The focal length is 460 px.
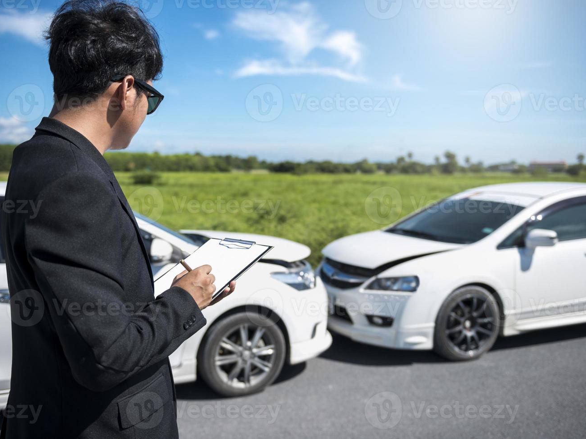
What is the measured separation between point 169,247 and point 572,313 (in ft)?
14.2

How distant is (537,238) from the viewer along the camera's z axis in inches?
182

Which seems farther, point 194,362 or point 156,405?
point 194,362

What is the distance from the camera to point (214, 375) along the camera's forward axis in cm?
368

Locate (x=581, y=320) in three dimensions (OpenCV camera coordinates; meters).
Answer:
(3.14, 1.10, 4.97)

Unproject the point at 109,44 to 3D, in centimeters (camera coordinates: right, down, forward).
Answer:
(-50, -48, 124)

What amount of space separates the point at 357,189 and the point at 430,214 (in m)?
14.7

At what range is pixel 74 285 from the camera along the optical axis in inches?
41.6

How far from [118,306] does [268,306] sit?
107 inches

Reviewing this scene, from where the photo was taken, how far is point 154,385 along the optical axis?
1379mm

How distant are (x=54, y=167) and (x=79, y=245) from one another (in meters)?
0.21

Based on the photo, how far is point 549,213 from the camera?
502 cm

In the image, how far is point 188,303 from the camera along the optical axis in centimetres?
130

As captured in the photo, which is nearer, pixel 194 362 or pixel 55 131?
pixel 55 131

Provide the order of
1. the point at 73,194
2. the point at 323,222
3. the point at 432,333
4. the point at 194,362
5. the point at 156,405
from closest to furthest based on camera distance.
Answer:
the point at 73,194 → the point at 156,405 → the point at 194,362 → the point at 432,333 → the point at 323,222

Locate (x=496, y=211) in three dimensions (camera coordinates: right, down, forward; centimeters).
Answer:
(233, -9, 524)

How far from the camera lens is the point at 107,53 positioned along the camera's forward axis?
1239 millimetres

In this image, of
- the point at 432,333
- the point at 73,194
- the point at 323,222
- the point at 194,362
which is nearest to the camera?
the point at 73,194

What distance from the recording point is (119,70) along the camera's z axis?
1.27 metres

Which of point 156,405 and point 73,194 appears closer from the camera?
point 73,194

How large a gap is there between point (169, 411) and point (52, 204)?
0.77 metres

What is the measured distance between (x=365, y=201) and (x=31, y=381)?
55.4 feet

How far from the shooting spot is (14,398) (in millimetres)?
1337
